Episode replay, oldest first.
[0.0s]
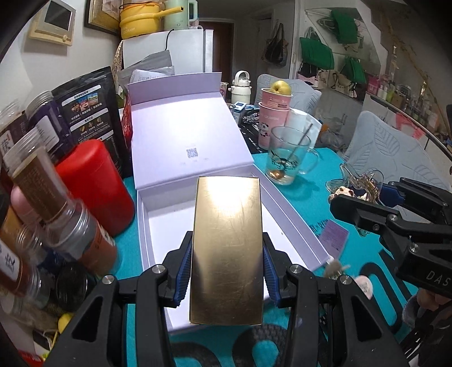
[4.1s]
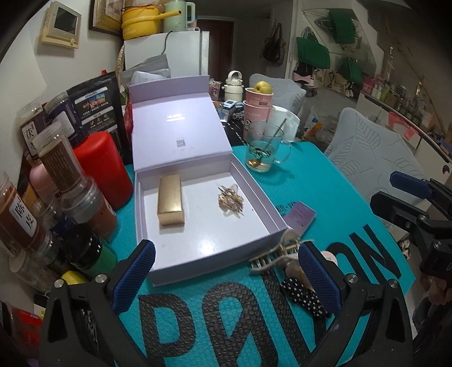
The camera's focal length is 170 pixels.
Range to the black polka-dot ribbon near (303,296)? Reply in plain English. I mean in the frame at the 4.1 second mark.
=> Judging by eye, the black polka-dot ribbon near (303,296) is 0.201 m from the camera.
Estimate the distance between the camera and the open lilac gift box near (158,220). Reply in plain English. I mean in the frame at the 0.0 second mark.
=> The picture puts the open lilac gift box near (158,220) at a depth of 0.286 m.
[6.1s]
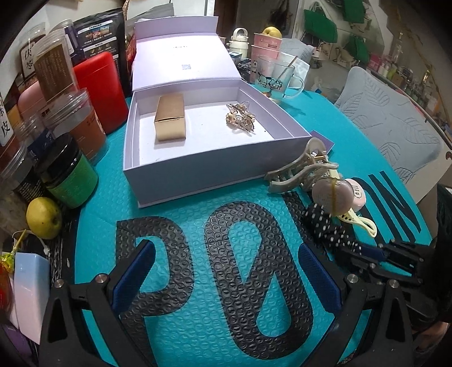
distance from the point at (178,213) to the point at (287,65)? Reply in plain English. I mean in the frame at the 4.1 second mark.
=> Straight-line distance, the point at (178,213) to the point at (287,65): 2.057 m.
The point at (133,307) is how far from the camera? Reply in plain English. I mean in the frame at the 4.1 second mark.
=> The distance from the camera to the point at (133,307) is 0.191 m.
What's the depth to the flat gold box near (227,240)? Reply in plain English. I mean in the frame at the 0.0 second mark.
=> The scene depth at the flat gold box near (227,240) is 0.102 m.
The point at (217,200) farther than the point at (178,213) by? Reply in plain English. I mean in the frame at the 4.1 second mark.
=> The additional distance from the camera to the point at (217,200), beyond the point at (178,213), is 0.070 m.
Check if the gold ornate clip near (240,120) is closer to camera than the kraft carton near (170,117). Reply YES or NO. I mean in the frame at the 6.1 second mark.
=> NO
